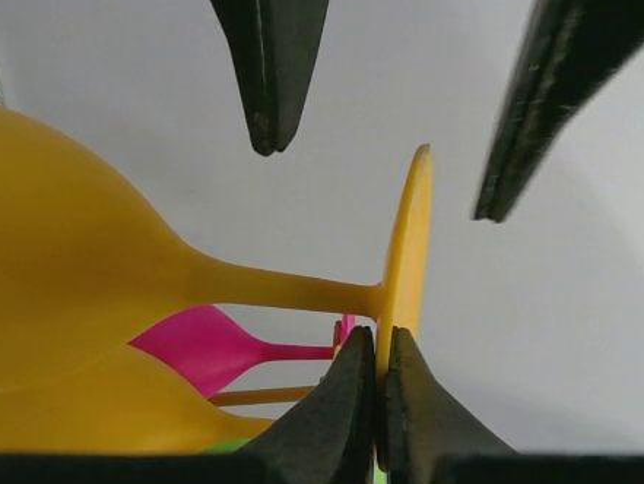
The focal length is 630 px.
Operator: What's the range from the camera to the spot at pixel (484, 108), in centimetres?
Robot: The spot at pixel (484, 108) has a depth from the camera of 61.1 centimetres.
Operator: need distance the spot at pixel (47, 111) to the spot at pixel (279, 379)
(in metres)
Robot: As the crow flies, the spot at pixel (47, 111) to the spot at pixel (279, 379) is 0.383 metres.
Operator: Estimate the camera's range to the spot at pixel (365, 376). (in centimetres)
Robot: Relative to the camera, the spot at pixel (365, 376) sits at a depth of 10.6 centimetres.
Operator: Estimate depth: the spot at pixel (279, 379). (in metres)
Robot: From the lens, the spot at pixel (279, 379) is about 0.764 metres away.
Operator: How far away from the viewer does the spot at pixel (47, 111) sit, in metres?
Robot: The range from the camera to the spot at pixel (47, 111) is 0.653 metres.
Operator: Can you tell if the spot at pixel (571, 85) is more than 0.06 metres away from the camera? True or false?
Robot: true
